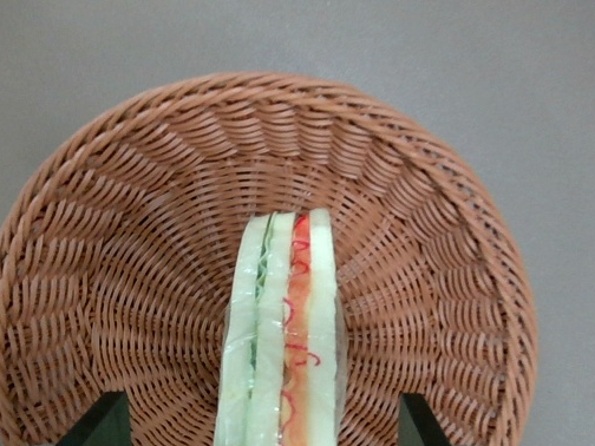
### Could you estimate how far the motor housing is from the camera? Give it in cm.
Not in the image

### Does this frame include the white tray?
No

